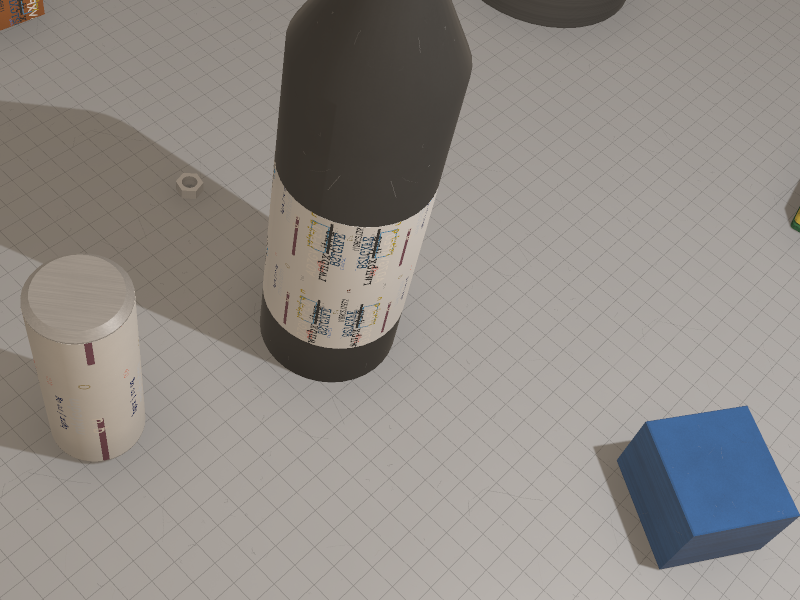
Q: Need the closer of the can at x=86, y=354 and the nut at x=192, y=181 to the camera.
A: The can.
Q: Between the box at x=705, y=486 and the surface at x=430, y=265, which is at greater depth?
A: The surface at x=430, y=265.
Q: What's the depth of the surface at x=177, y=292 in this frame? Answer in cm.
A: About 65.8cm.
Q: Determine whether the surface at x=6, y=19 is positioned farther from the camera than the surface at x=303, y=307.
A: Yes.
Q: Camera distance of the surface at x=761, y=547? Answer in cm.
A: About 61.6cm.
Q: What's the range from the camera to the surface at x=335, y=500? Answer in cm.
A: About 59.4cm.
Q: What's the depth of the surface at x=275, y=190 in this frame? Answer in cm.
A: About 53.6cm.
